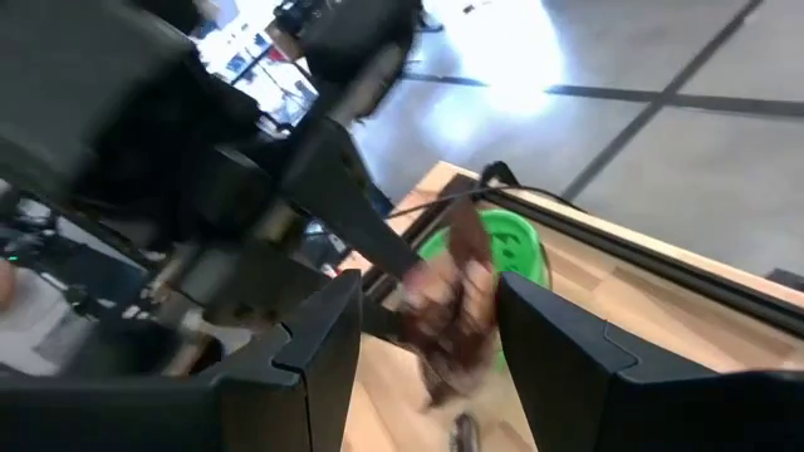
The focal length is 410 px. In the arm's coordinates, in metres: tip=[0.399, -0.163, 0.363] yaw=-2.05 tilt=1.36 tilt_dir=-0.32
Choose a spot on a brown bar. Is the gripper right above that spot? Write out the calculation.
Brown bar: pixel (454, 301)
Spot straight below the gripper: (439, 292)
Error right in the image ≈ 0.003 m
Error up in the image ≈ -0.004 m
Image right, in the arm's axes = (cos(yaw), sin(yaw)) = (cos(-2.05), sin(-2.05)) = (-0.461, -0.887)
Image up, in the arm's axes = (-sin(yaw), cos(yaw)) = (0.887, -0.461)
Move = error right × image right + error up × image up = 0.003 × (-0.461, -0.887) + (-0.004) × (0.887, -0.461) = (-0.005, -0.001) m
Target = tip + move = (0.399, -0.163) + (-0.005, -0.001) = (0.394, -0.164) m
Distance to move = √((-0.005)² + (-0.001)²) = 0.005 m
Lined up (within 0.02 m)? 0.005 < 0.02, so yes
